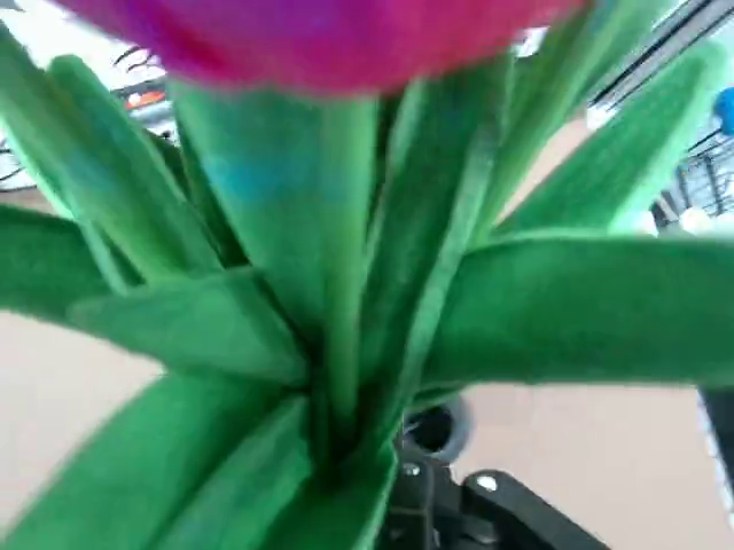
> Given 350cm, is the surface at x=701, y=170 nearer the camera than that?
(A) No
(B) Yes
(B)
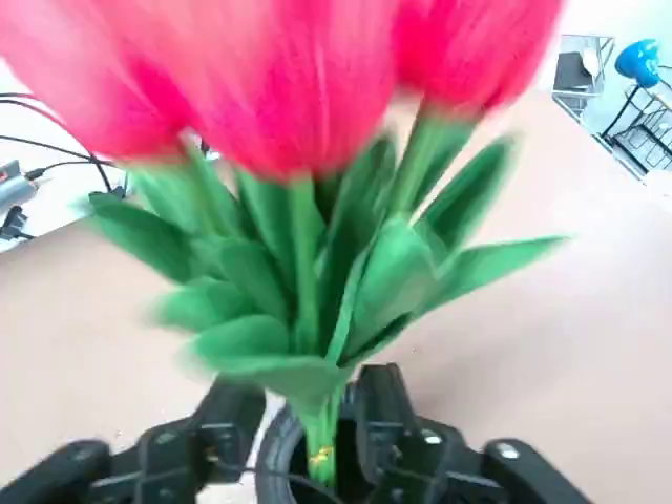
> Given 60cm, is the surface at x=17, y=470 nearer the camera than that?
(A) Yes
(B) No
(A)
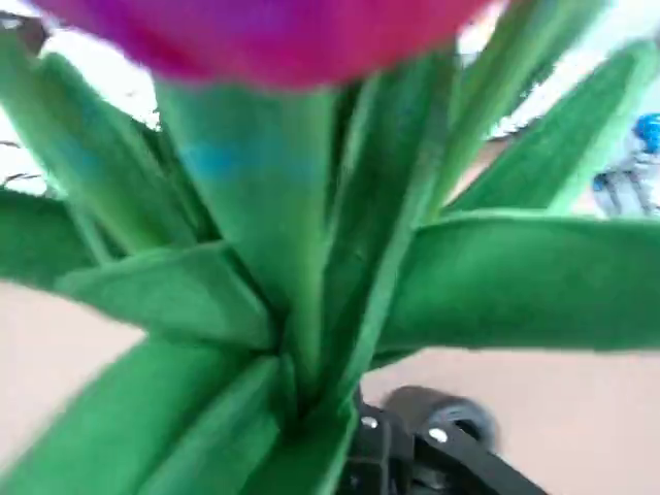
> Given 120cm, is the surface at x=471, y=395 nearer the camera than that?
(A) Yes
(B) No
(A)
